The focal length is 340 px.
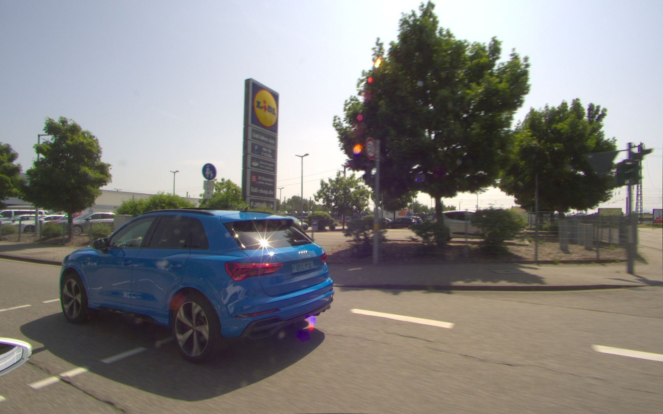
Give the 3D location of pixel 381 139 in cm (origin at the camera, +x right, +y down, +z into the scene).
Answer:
(162, -230, 1099)

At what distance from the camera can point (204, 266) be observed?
3456 mm

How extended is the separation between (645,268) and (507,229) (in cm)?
416

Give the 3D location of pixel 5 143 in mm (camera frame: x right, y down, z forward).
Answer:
(-25720, -5318, 26716)

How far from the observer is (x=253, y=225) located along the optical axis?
11.3 ft

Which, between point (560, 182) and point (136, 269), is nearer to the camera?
point (136, 269)

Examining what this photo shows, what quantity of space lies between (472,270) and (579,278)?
2.31m

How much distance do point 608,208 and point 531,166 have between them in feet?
227

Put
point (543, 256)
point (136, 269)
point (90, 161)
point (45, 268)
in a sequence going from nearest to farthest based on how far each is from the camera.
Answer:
point (136, 269) → point (45, 268) → point (543, 256) → point (90, 161)

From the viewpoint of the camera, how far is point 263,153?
53.9 ft

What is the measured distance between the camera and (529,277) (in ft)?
25.8

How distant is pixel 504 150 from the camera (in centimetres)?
1112

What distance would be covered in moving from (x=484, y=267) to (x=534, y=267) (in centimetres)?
175

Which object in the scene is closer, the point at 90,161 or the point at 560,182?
the point at 90,161

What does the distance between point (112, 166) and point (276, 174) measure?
35.7 feet

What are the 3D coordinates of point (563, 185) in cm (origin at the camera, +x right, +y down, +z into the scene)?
(1316, -150, 1925)

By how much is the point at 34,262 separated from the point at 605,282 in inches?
658

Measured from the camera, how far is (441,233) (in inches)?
419

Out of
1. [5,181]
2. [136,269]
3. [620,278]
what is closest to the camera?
[136,269]

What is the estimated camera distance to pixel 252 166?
15.7 metres

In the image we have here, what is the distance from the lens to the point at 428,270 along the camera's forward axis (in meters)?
8.68

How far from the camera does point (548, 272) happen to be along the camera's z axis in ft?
28.5

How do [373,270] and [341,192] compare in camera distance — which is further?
[341,192]
